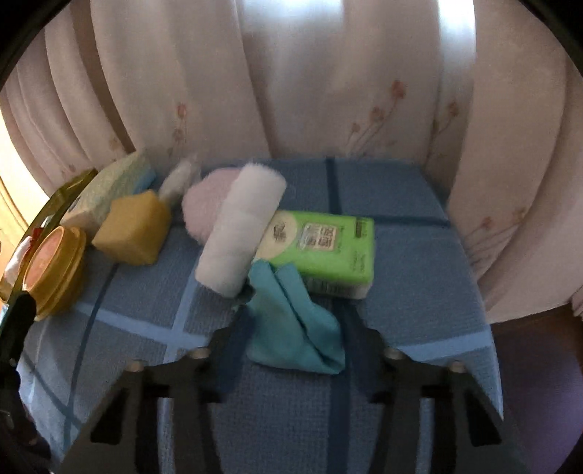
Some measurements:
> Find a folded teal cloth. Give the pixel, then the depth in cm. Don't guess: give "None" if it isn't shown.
(292,329), 10.5 cm
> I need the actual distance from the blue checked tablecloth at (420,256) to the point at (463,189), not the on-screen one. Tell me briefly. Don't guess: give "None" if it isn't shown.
Best guess: 8.0 cm.
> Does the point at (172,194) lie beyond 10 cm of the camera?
Yes
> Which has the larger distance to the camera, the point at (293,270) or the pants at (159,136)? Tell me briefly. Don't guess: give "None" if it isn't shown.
None
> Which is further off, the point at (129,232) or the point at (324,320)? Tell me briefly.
It would be the point at (129,232).
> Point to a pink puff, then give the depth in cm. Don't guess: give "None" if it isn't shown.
(204,204), 16.6 cm
